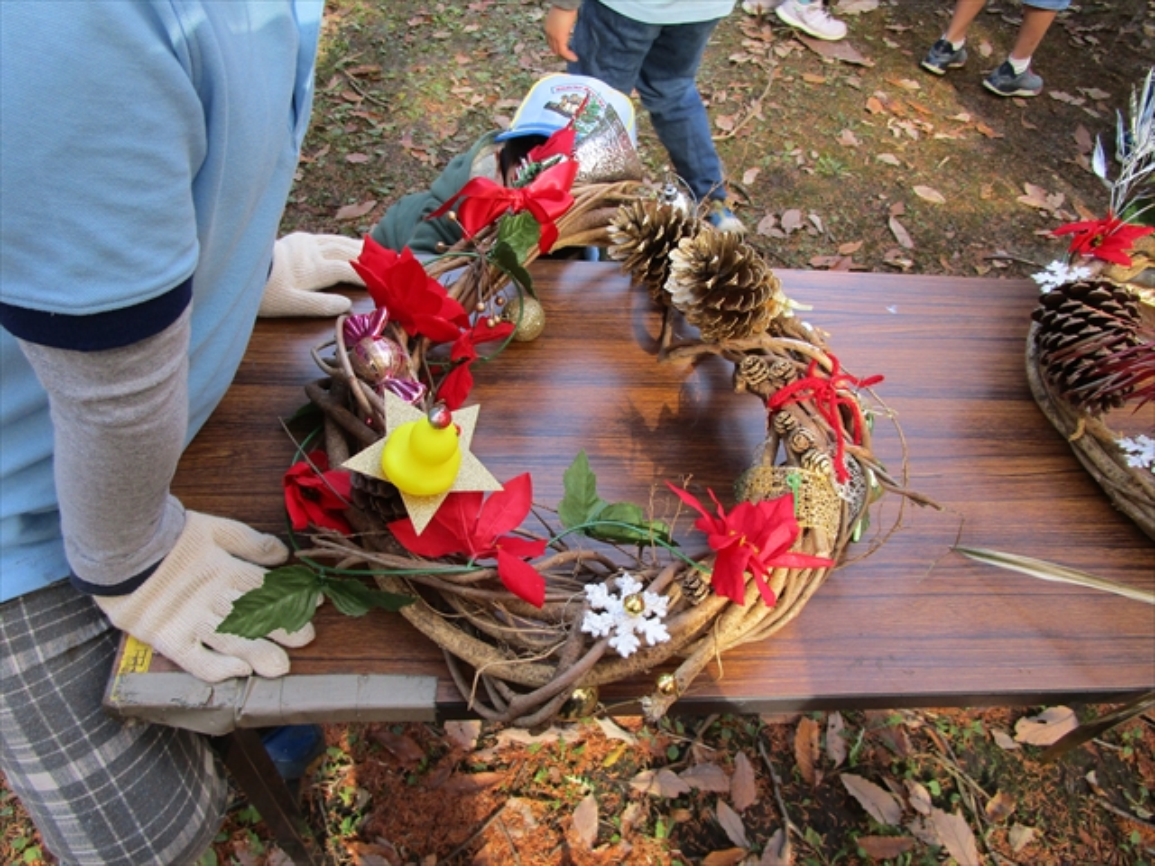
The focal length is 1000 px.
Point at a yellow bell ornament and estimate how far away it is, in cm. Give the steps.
Location: (423, 455)
Edge pixels: (401, 491), (450, 412)
Apparent size = √((450 - 401)² + (491 - 412)²) = 93 px
Real size ≈ 5.9 cm
Depth = focal length × real size / apparent size = 1000 × 5.9 / 93 = 63.4 cm
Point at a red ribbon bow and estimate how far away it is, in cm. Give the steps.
Location: (517, 201)
Edge pixels: (430, 215), (569, 193)
Apparent size = √((569 - 430)² + (215 - 193)²) = 141 px
Real size ≈ 11.6 cm
Depth = focal length × real size / apparent size = 1000 × 11.6 / 141 = 82.3 cm
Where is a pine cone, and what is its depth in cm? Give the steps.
Location: (1085, 340)
Edge pixels: (1081, 408), (1089, 280)
Apparent size = √((1089 - 1081)² + (408 - 280)²) = 128 px
Real size ≈ 11.2 cm
Depth = focal length × real size / apparent size = 1000 × 11.2 / 128 = 87.5 cm
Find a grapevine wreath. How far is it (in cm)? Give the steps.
Location: (471, 522)
Edge pixels: (287, 495), (872, 414)
Apparent size = √((872 - 287)² + (495 - 414)²) = 591 px
Real size ≈ 42.2 cm
Depth = focal length × real size / apparent size = 1000 × 42.2 / 591 = 71.4 cm
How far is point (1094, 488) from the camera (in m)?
0.87
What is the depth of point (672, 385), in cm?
88.1
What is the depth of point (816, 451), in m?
0.76
